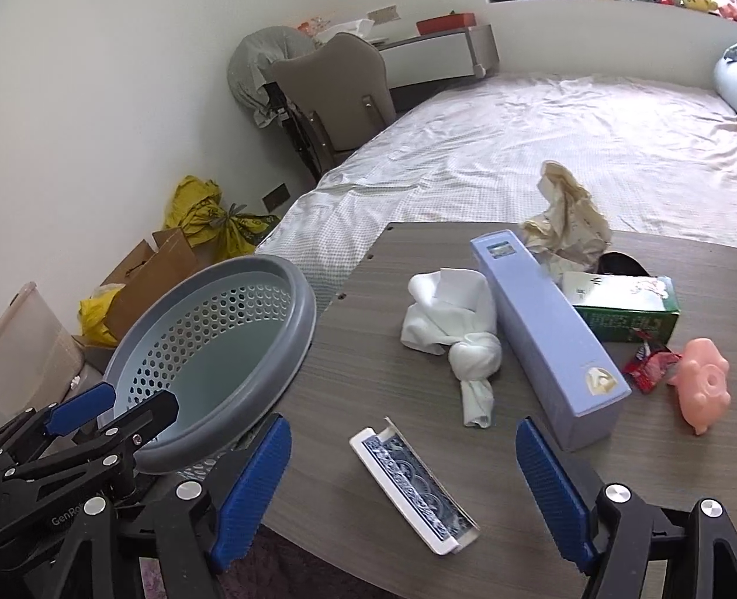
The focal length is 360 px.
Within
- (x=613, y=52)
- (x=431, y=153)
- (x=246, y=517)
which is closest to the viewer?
(x=246, y=517)

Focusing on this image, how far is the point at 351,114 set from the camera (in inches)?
49.60

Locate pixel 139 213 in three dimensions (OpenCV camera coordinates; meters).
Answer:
(-0.896, -0.345, 1.168)

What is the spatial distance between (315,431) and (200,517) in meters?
0.164

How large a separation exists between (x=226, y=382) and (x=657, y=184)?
76.0 centimetres

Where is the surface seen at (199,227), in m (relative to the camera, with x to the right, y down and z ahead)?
(-0.671, -0.290, 1.287)

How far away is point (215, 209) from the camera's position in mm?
1313

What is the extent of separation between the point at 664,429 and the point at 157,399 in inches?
10.72

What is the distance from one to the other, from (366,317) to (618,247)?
225 millimetres

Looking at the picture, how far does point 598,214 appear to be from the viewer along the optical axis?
0.198 meters

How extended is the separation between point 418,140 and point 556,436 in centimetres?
86.7

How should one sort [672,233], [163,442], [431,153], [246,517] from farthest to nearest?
[431,153] → [672,233] → [163,442] → [246,517]

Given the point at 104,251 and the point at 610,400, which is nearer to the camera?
the point at 610,400

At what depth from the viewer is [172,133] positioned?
1218 mm

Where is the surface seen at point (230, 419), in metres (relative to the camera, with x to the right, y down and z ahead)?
(-0.099, 0.082, 0.230)

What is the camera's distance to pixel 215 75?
130.8 centimetres

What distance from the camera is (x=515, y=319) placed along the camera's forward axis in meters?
0.186

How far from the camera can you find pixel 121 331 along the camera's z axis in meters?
0.873

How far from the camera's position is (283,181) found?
1.756 m

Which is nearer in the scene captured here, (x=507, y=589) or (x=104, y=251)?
(x=507, y=589)

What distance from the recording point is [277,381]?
254 millimetres

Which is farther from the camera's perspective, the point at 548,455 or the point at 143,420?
the point at 143,420

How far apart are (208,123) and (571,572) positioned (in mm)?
1738
